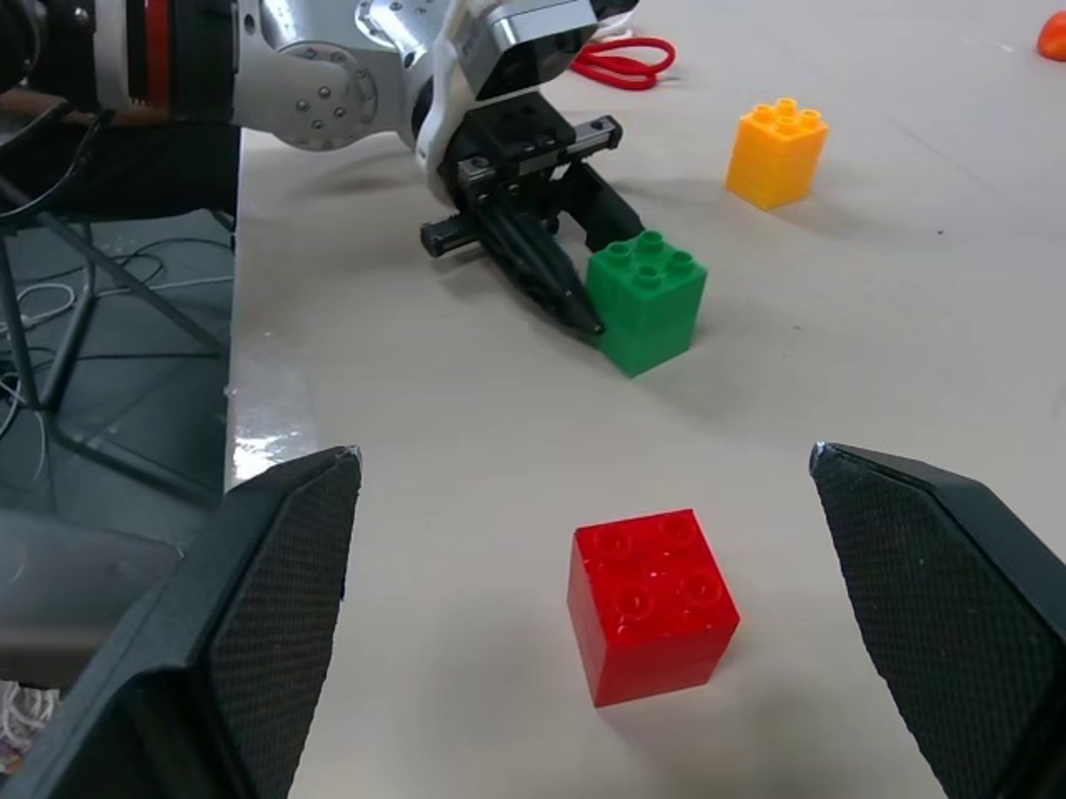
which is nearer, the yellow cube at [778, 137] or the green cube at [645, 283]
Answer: I'd say the green cube.
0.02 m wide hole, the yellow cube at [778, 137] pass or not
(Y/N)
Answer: N.
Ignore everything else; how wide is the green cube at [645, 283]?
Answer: Probably around 4.0 cm.
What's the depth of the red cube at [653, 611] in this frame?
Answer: Approximately 14.3 cm.
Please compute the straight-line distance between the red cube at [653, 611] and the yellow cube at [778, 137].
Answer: That's roughly 25.4 cm.
